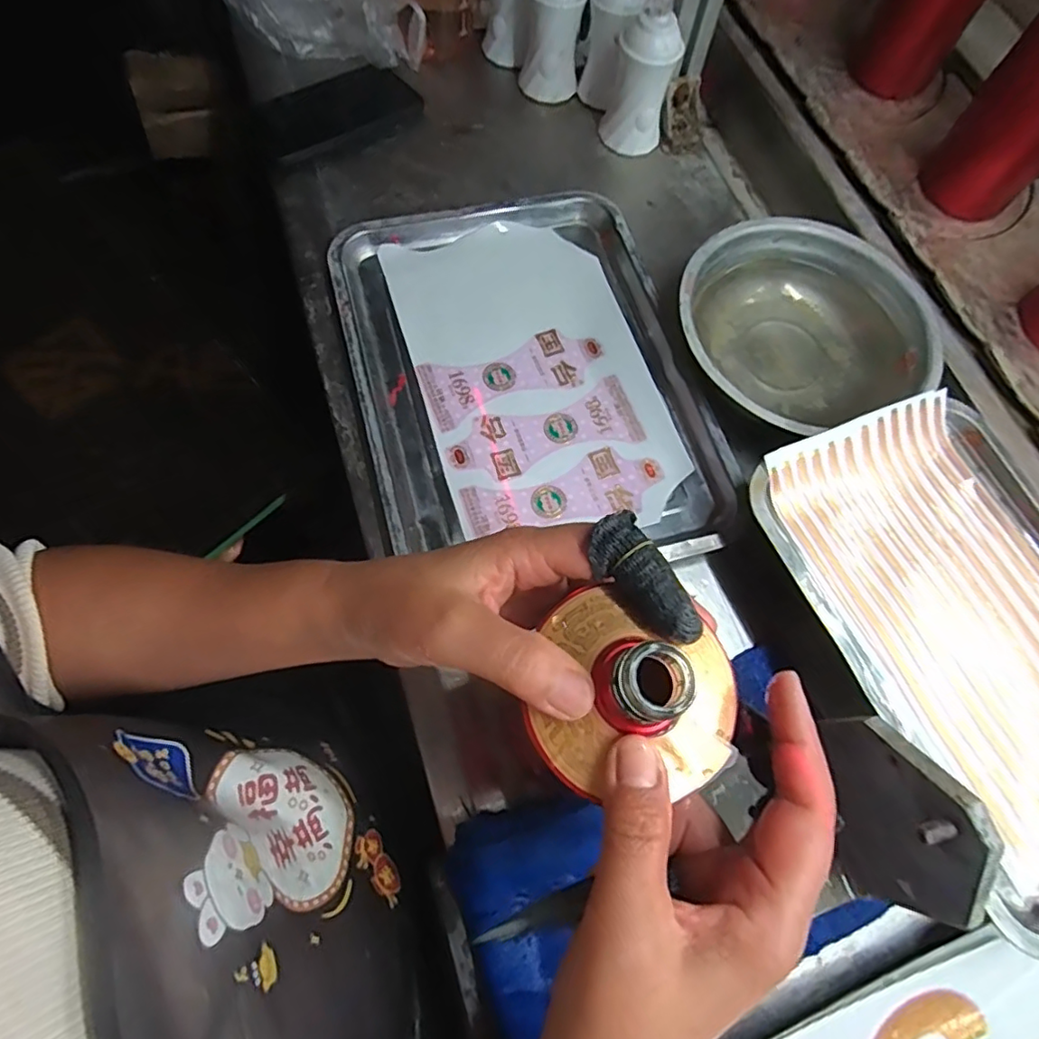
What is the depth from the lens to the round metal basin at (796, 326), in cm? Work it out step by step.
Edge pixels: (682, 326), (939, 326)
Real span across the line of sight ≈ 20.2 cm
Span in pixels = 939 - 682 = 257 px
Focal length ≈ 580 px
Depth = focal length · real span / span in pixels = 580 · 20.2 / 257 = 45.6 cm
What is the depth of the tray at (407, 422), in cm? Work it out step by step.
Edge pixels: (353, 419), (715, 419)
Real span across the line of sight ≈ 28.6 cm
Span in pixels = 715 - 353 = 362 px
Depth = focal length · real span / span in pixels = 580 · 28.6 / 362 = 45.8 cm
